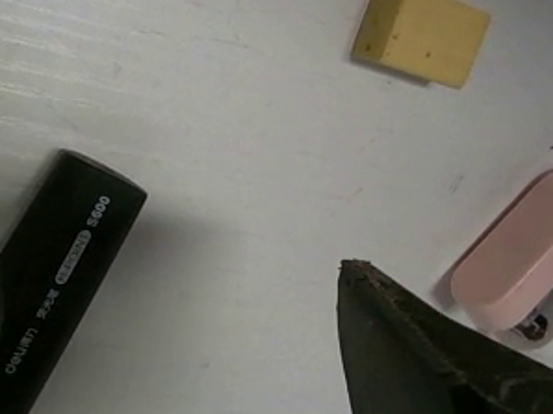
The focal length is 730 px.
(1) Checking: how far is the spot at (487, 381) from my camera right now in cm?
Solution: roughly 8.7 centimeters
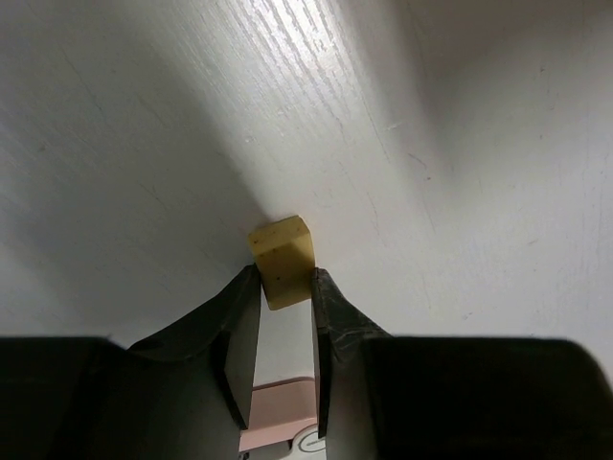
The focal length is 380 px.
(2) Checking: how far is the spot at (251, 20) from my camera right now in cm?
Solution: roughly 10.2 centimeters
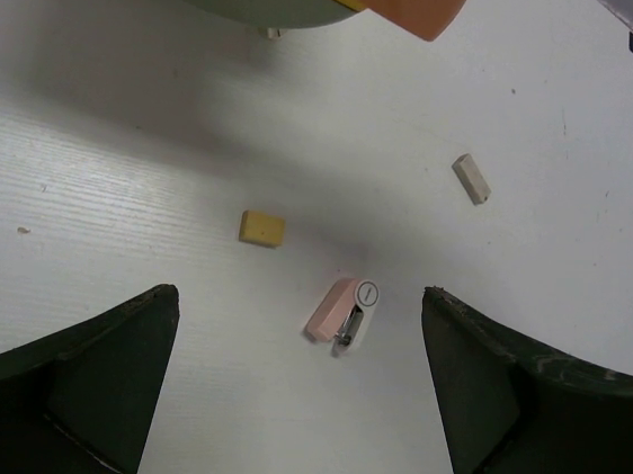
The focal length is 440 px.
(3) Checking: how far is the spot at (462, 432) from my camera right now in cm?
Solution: roughly 10.8 centimeters
